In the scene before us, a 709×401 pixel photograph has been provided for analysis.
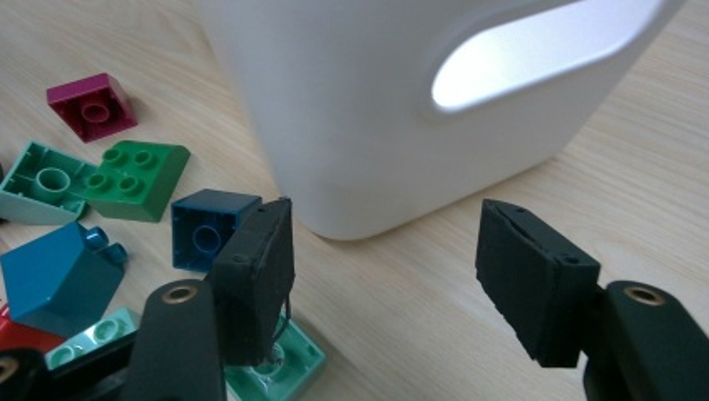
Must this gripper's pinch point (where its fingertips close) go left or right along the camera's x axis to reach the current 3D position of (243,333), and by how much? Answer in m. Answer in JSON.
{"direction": "left", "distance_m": 0.031}

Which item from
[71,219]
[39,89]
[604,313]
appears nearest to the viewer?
[604,313]

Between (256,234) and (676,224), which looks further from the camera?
(676,224)

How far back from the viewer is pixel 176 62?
0.256 m

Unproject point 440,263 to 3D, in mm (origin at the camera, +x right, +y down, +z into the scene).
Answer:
(42, 30, 176)

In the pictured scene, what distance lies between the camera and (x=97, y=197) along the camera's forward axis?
173mm

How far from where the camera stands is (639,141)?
0.718ft

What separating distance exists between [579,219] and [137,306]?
0.726 feet

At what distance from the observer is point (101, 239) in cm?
15.5

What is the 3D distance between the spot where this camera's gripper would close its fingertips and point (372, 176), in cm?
2.6

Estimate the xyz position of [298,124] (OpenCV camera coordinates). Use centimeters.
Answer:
(-1.7, -2.4, 11.2)

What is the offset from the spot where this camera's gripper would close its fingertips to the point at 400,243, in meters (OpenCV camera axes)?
(0.015, 0.013, 0.069)

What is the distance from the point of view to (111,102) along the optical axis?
216 mm

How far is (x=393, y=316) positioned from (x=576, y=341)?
0.097m

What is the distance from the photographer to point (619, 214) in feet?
0.626

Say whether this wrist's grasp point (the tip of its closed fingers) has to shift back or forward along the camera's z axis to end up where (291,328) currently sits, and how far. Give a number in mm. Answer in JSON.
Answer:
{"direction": "forward", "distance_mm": 28}

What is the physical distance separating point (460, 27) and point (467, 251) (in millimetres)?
121

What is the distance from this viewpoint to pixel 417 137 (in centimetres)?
12.3

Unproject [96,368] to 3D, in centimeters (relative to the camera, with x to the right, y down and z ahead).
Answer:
(-4.3, 2.8, 6.0)

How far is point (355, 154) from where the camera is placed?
0.120 meters

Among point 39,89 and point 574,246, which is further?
point 39,89

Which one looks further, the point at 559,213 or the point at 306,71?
the point at 559,213

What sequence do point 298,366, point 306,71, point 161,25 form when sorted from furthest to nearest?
point 161,25
point 298,366
point 306,71

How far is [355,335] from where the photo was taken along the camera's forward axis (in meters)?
0.158

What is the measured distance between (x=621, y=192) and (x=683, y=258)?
4.1 centimetres

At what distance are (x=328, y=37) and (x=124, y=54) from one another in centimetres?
25.0

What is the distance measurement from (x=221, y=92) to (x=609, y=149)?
9.65 inches
